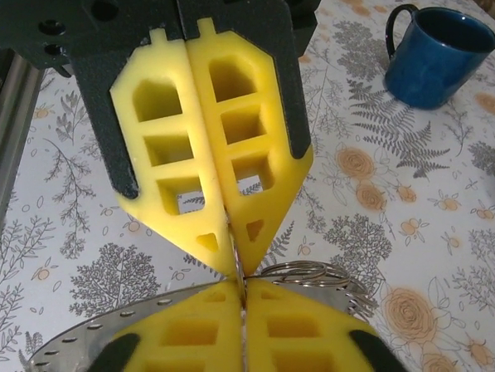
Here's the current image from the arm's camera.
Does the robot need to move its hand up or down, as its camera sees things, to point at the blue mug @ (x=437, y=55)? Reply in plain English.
Head up to aim at the blue mug @ (x=437, y=55).
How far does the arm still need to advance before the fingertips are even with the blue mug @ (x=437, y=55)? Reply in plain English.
Close to 28.3 cm.
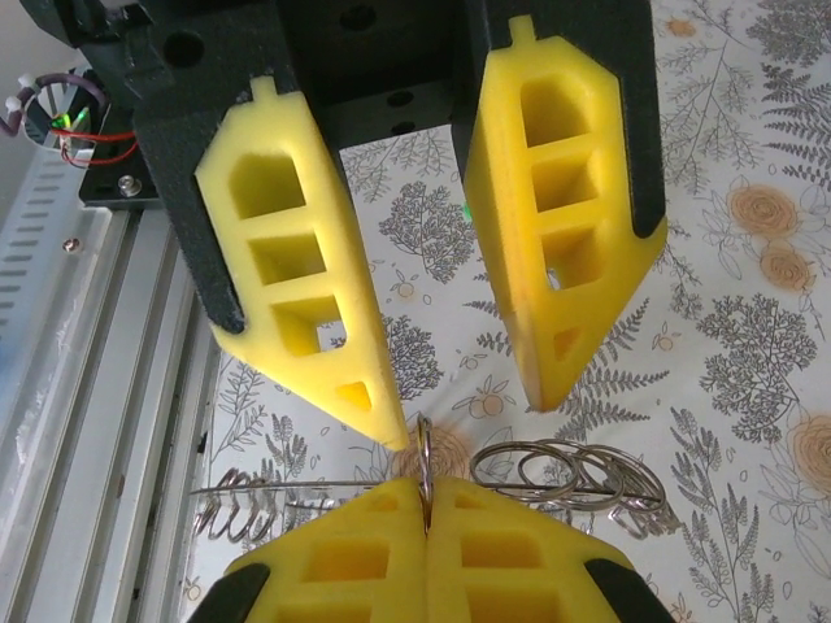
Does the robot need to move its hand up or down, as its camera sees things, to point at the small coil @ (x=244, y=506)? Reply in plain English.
Head down to aim at the small coil @ (x=244, y=506).
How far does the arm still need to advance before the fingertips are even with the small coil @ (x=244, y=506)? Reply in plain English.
Close to 10.9 cm.
